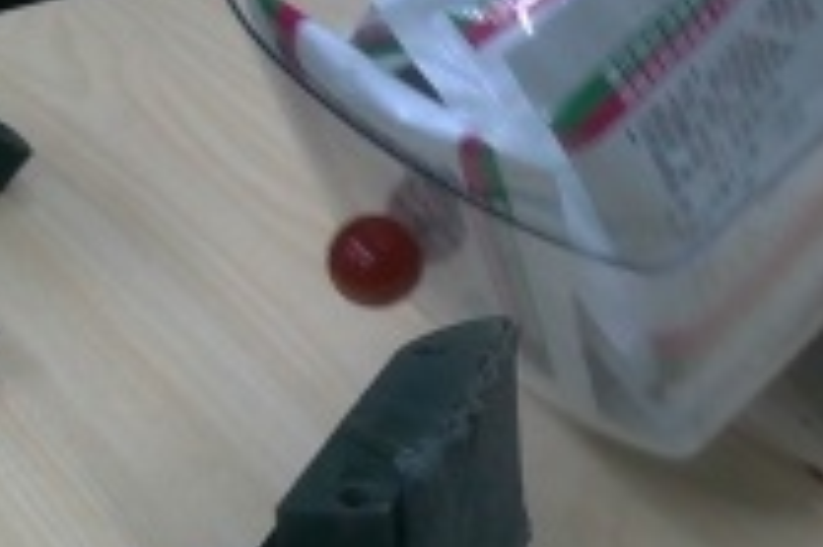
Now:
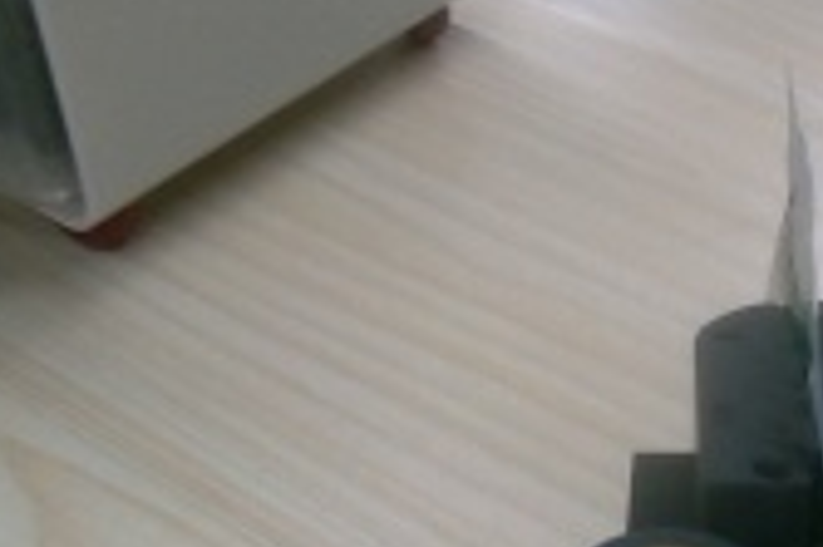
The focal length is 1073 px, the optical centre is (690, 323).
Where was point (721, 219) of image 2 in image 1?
out of view
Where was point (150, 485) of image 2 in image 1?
out of view
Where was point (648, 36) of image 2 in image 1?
out of view
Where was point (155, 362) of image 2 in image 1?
out of view
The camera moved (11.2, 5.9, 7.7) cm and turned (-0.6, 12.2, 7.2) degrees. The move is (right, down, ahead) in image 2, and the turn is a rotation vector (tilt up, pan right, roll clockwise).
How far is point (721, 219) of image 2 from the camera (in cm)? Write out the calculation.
Same point in image 1: out of view, so can't triangulate
Depth by eye ≈ 28.4 cm
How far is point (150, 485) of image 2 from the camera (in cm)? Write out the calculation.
Same point in image 1: out of view, so can't triangulate
Depth by eye ≈ 19.7 cm
